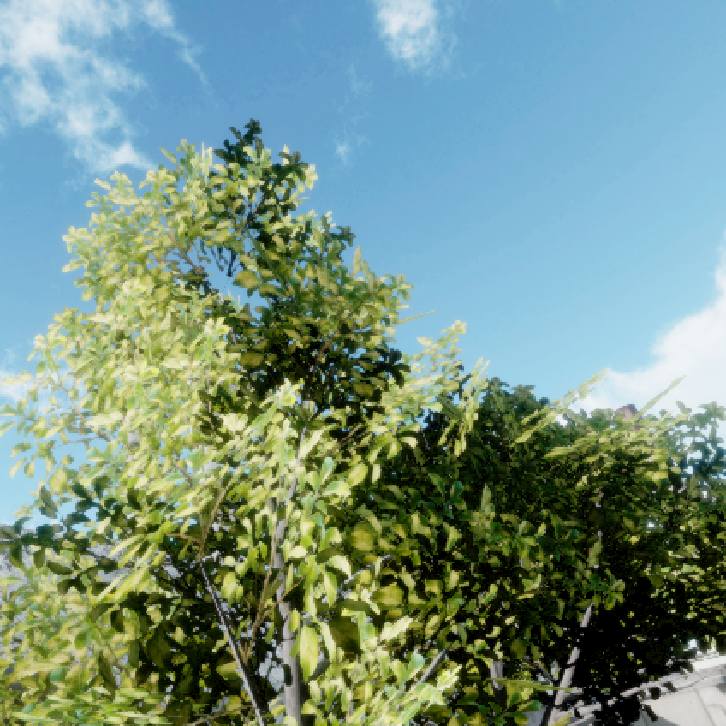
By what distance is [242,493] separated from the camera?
2.45 m

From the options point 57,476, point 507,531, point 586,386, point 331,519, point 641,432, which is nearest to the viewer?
point 57,476

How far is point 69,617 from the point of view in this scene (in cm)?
343

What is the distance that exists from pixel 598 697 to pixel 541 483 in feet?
8.35

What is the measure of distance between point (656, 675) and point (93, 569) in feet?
27.4

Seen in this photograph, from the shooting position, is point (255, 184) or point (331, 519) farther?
point (255, 184)

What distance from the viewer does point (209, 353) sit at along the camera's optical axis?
4035 mm

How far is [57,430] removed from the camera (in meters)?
3.81

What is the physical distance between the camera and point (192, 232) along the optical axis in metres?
5.47

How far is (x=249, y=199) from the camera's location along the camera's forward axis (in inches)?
237

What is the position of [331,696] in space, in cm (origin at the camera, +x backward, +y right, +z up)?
(-347, -22, -218)

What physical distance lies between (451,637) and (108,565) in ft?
8.91

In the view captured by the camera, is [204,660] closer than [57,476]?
Yes

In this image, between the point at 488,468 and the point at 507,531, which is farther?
the point at 488,468

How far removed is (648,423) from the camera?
613cm

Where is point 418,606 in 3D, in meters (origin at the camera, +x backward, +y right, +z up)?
(-4.19, 0.41, -1.88)

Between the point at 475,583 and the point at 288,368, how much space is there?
2.20 m

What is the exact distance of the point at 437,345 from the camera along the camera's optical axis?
243 inches

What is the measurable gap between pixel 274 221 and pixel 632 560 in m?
11.6

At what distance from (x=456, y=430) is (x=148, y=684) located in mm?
5296

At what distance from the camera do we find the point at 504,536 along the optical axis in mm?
4676

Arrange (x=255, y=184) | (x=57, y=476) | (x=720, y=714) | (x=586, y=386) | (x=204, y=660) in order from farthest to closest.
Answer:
1. (x=720, y=714)
2. (x=586, y=386)
3. (x=255, y=184)
4. (x=57, y=476)
5. (x=204, y=660)

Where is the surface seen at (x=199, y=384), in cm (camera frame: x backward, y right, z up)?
(-407, -127, -17)
